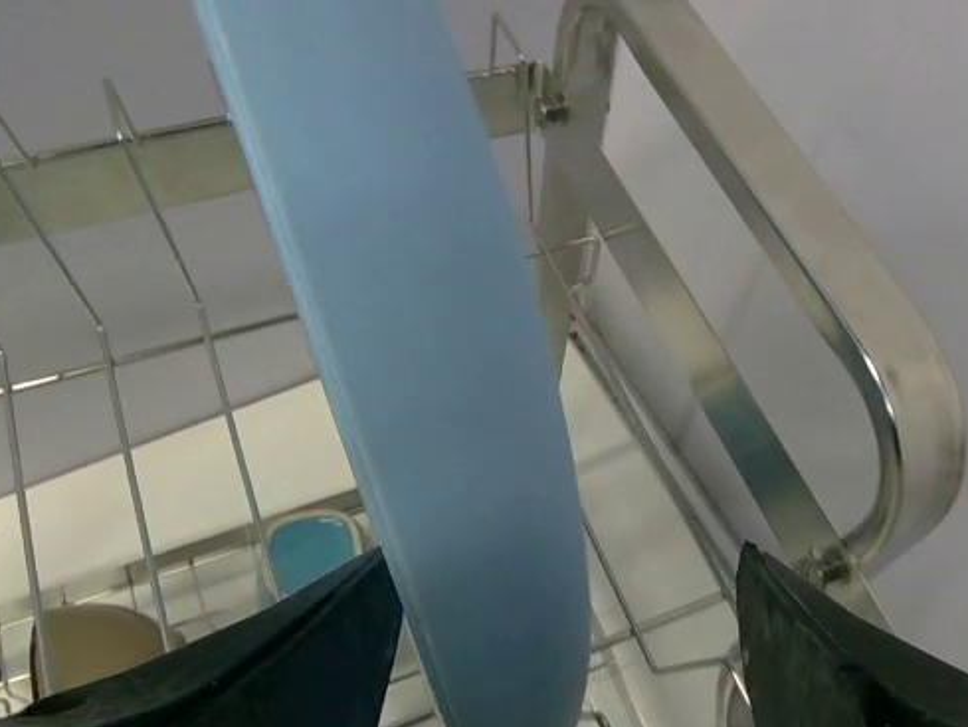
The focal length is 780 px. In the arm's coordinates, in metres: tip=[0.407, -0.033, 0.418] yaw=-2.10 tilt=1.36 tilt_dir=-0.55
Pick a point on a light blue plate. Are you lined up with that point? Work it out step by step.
Light blue plate: at (355, 117)
Spot straight below the gripper: (565, 568)
Error right in the picture ~ -0.027 m
Error up in the picture ~ 0.021 m
Picture right, in the arm's axes = (cos(yaw), sin(yaw)) = (cos(-2.10), sin(-2.10)) = (-0.505, -0.863)
Picture up, in the arm's axes = (-sin(yaw), cos(yaw)) = (0.863, -0.505)
Move = error right * picture right + error up * picture up = -0.027 * (-0.505, -0.863) + 0.021 * (0.863, -0.505) = (0.032, 0.013) m
Target = tip + move = (0.407, -0.033) + (0.032, 0.013) = (0.439, -0.020) m
Length of the move = sqrt(0.032**2 + 0.013**2) = 0.035 m
Lined up (within 0.02 m)? 0.035 >= 0.02, so no
